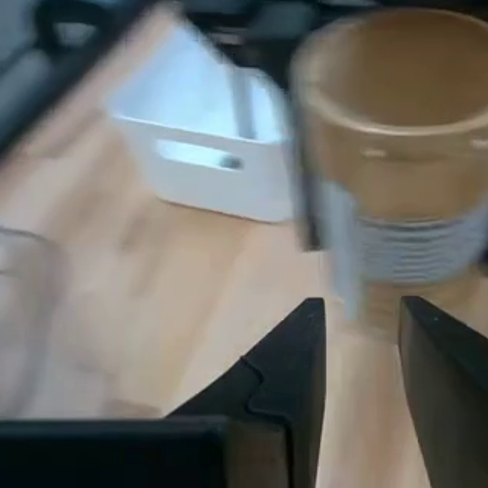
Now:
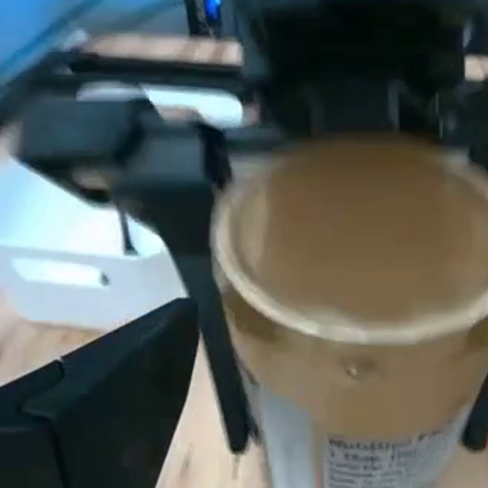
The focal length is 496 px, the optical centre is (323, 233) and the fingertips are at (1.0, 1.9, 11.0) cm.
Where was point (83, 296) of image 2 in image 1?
[212, 178]
